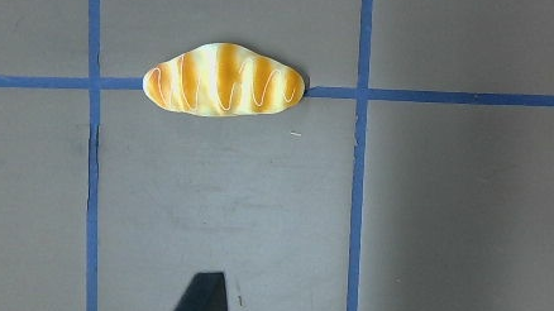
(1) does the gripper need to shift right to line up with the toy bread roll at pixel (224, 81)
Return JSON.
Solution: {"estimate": false}
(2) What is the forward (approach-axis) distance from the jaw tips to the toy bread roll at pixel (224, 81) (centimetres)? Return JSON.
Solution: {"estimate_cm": 31.8}
